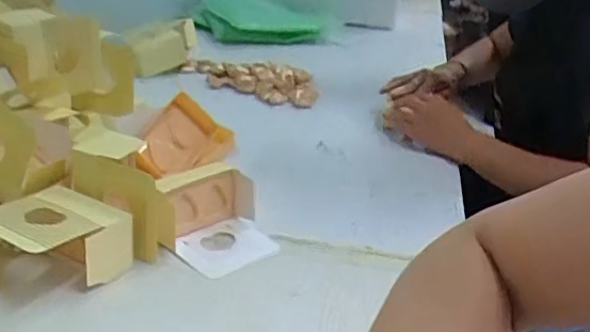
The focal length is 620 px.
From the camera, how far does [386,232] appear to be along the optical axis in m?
0.72

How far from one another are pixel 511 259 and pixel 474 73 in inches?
32.82

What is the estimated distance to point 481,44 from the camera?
3.867 feet

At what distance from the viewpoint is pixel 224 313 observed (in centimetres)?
53.3

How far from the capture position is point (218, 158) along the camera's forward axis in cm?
69.7

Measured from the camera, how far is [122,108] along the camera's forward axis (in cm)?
90.1

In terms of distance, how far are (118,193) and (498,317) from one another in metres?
0.39

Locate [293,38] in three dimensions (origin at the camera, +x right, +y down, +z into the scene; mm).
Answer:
(-3, -320, 1574)

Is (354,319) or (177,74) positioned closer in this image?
(354,319)

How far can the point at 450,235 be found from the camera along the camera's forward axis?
40.0cm

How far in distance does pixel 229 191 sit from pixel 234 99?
45.7cm

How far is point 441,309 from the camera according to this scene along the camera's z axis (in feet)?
1.15

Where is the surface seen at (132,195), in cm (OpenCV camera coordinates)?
(-16.1, 3.0, 60.9)

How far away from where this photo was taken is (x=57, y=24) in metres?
0.73

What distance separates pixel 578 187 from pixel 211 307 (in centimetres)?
31.9

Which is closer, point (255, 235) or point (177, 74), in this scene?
point (255, 235)

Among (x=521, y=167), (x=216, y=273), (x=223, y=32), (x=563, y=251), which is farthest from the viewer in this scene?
(x=223, y=32)

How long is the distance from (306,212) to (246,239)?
4.32 inches

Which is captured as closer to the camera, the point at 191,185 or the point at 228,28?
the point at 191,185

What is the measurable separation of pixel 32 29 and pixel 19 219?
307 mm

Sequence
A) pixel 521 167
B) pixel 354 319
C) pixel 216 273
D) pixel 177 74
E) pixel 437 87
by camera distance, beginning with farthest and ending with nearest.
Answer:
pixel 177 74 → pixel 437 87 → pixel 521 167 → pixel 216 273 → pixel 354 319

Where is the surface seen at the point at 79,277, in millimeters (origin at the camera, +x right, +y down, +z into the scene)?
(-202, 104, 571)

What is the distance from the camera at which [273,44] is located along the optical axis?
153.8 centimetres
